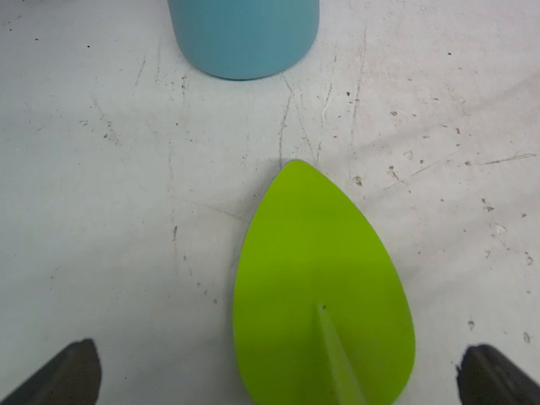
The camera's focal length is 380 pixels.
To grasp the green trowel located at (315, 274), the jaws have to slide right.
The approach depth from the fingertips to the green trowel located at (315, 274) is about 5.8 cm.
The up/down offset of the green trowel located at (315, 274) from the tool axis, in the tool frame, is 2.7 cm down.
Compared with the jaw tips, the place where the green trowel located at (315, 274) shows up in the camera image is higher.
